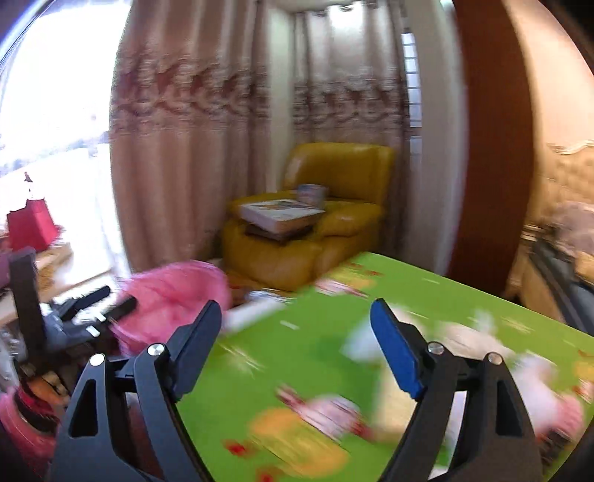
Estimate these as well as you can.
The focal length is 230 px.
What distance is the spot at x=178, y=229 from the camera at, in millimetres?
1214 mm

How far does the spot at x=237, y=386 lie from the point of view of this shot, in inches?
9.5 in

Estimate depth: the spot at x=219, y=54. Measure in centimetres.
104.3 cm

